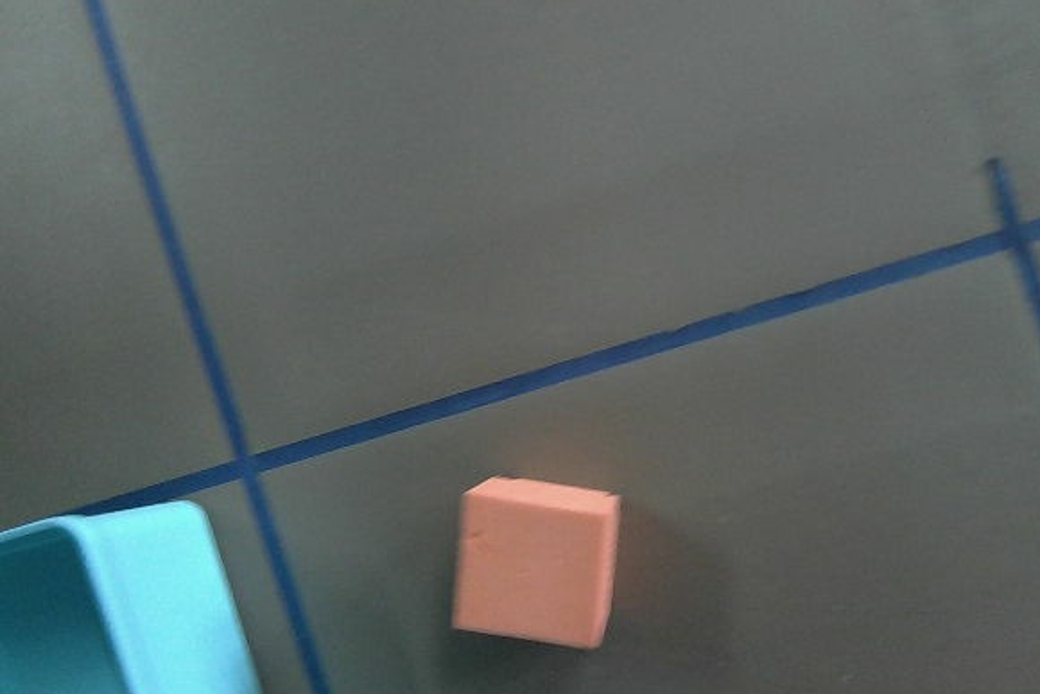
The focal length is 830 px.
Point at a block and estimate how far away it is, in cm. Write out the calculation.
Location: (535, 538)
Edges: (458, 555), (613, 569)
Size in pixels = √((613 - 458)² + (569 - 555)²) = 156 px
Physical size ≈ 6.8 cm
Depth = focal length × physical size / size in pixels = 830 × 6.8 / 156 = 36.2 cm
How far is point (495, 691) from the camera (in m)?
0.42
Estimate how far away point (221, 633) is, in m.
0.42
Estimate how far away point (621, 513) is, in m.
0.41
